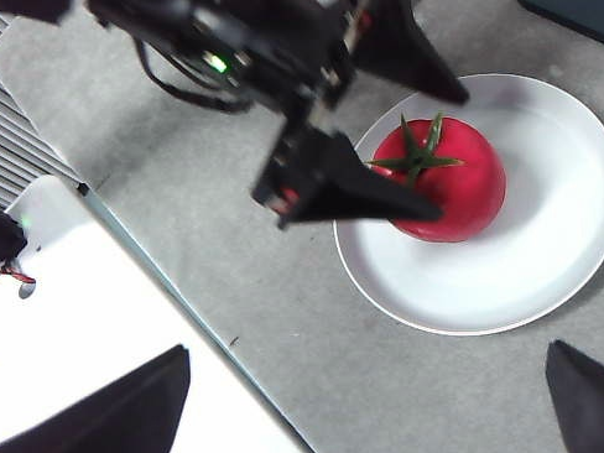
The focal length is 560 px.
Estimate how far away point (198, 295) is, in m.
0.43
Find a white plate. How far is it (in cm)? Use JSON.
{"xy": [495, 282], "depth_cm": 34.8}
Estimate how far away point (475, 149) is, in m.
0.33
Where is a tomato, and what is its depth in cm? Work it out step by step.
Location: (442, 159)
Edge pixels: (420, 120), (464, 239)
Apparent size = sqrt((464 - 420)^2 + (239 - 120)^2) = 127 px
Real size ≈ 7.9 cm
Distance = focal length * real size / apparent size = 560 * 7.9 / 127 = 34.8 cm
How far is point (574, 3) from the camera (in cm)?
40.5
